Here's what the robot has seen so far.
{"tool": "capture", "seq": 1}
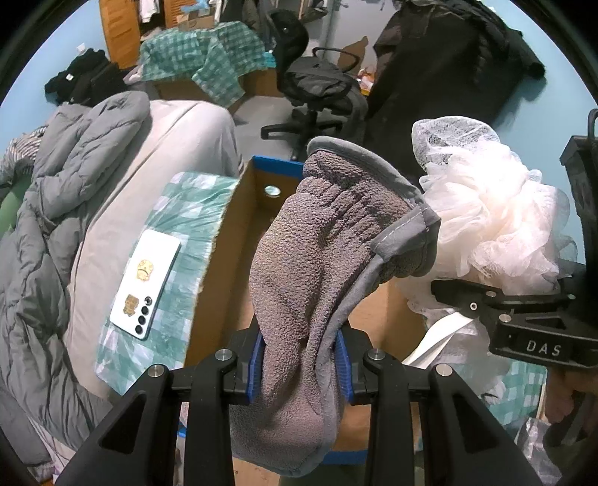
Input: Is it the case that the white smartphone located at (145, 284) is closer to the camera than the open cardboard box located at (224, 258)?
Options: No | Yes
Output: No
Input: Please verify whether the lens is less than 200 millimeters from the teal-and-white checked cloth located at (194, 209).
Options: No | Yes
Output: No
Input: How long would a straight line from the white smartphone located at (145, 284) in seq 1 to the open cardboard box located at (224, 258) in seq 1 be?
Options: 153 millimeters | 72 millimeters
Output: 153 millimeters
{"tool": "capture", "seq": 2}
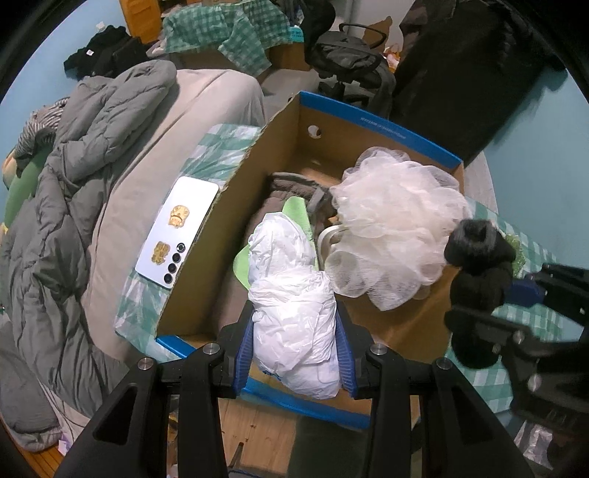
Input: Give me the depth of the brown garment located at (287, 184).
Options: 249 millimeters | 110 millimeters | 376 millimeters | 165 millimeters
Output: 249 millimeters
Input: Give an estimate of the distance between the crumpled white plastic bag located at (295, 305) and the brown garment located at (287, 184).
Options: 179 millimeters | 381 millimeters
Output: 179 millimeters
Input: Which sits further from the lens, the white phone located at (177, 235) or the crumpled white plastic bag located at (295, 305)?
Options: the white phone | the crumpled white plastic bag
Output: the white phone
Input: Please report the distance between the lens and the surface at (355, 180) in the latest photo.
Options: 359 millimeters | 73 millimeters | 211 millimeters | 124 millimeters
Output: 211 millimeters
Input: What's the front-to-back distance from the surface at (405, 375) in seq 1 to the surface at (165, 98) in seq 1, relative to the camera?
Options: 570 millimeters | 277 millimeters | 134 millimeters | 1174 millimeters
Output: 1174 millimeters
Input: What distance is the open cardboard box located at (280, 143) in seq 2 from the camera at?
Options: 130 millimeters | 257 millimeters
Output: 257 millimeters
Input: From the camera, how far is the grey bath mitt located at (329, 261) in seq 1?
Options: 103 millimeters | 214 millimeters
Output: 103 millimeters
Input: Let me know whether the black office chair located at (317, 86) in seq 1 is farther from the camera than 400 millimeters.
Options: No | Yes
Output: Yes
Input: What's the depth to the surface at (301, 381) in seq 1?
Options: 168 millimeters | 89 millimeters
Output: 89 millimeters
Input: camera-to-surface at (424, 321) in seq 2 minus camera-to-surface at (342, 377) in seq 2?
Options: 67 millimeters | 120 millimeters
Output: 120 millimeters
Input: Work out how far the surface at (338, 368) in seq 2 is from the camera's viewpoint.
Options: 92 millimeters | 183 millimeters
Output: 92 millimeters
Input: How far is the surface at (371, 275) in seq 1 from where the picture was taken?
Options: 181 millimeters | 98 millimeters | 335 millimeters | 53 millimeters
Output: 98 millimeters
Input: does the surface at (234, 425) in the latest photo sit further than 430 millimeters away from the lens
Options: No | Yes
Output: Yes
